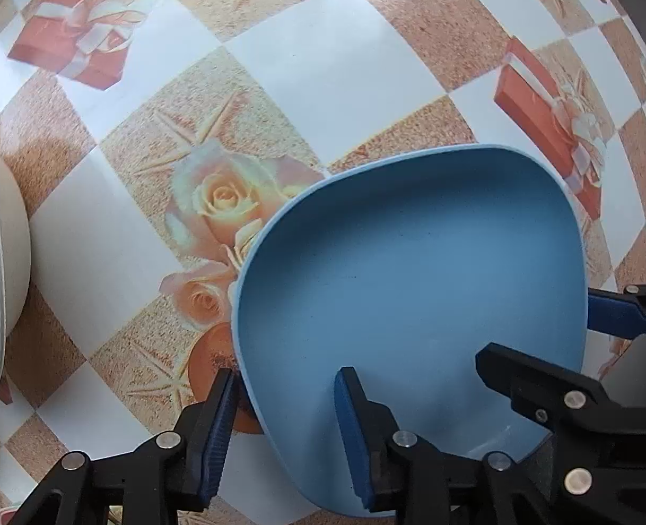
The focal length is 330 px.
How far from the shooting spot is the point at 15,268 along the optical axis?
134mm

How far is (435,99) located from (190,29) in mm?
174

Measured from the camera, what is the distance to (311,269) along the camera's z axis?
18.3 centimetres

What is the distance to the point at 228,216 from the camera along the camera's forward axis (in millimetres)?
191

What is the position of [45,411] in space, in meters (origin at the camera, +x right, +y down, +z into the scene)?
(-0.240, 0.125, 0.185)

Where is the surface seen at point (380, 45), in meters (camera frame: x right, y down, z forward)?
(0.043, -0.150, 0.188)

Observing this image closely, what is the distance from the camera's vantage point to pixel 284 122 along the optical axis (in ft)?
0.615

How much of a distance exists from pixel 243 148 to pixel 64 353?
0.653 feet

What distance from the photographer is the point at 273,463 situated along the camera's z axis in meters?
0.213

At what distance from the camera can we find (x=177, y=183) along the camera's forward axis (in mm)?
184

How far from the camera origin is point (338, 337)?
191 millimetres

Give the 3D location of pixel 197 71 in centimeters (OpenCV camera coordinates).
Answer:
(-7.7, -12.7, 17.5)

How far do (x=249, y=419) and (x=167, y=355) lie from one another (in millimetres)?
73

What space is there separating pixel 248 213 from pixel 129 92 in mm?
121

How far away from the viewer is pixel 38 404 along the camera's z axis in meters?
0.183

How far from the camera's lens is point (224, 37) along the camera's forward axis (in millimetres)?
174

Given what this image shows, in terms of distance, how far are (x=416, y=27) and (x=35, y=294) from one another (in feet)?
1.131

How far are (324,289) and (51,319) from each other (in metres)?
0.202
